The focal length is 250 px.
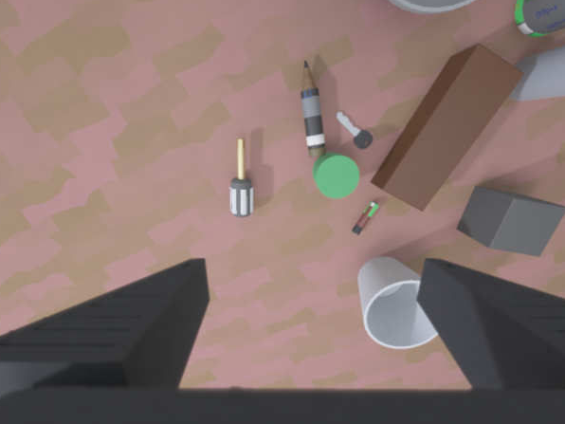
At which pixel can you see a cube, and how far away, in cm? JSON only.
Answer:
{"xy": [510, 220], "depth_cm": 24.9}

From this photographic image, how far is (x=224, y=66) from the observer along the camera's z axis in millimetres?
262

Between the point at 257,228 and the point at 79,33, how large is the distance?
275mm

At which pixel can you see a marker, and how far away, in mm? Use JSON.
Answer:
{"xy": [312, 114], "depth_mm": 257}

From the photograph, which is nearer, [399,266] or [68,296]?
[399,266]

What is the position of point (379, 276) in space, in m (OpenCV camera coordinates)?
(0.109, 0.073, 0.279)

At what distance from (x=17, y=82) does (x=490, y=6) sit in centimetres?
49.0

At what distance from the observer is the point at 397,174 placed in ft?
0.822

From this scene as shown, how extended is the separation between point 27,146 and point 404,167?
424 mm

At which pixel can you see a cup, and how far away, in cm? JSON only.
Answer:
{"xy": [393, 305], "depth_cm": 32.4}

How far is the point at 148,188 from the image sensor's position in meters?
0.305

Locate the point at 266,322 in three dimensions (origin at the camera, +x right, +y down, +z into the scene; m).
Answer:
(-0.023, 0.163, 0.364)

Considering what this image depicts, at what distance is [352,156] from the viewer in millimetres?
288

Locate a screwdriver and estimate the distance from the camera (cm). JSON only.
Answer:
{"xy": [241, 186], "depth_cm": 27.6}

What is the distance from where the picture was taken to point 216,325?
36.8 cm

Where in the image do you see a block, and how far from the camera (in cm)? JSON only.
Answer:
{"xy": [446, 124], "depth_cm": 23.5}

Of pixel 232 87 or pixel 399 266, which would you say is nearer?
pixel 232 87

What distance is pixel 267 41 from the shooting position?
25.4 cm

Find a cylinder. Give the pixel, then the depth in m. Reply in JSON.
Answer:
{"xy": [336, 175], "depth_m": 0.253}

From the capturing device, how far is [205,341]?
37.8 cm

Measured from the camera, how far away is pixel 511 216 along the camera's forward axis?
24.8 centimetres

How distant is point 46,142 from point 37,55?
90mm

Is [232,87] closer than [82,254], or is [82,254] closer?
[232,87]
